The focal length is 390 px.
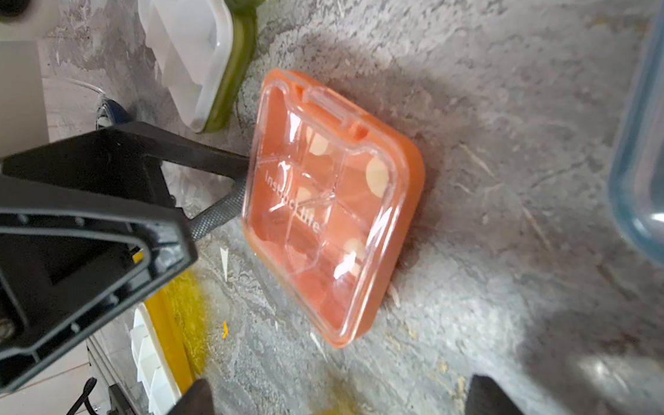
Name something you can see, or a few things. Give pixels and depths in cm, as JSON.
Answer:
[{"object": "orange pillbox", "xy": [329, 208], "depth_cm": 13.1}]

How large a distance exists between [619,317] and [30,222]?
0.155 m

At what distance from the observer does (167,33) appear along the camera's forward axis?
20.0 cm

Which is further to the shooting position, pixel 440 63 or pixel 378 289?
pixel 378 289

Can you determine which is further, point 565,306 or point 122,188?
point 122,188

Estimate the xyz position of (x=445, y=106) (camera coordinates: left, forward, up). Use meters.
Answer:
(-0.031, 0.106, 0.026)

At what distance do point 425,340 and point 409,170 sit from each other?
0.178 feet

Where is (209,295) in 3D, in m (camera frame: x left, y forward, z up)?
(0.078, 0.259, -0.051)

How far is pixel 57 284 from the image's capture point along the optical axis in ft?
0.445

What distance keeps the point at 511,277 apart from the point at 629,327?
26mm

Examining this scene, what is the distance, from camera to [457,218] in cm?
11.1

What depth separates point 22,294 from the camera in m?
0.130

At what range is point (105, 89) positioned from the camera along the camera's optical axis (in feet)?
1.216

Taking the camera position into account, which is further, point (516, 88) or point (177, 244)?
point (177, 244)

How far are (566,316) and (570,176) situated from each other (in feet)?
0.103

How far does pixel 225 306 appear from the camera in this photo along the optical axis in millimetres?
242

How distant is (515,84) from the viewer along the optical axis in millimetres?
91

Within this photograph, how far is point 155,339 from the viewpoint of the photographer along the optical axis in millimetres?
312
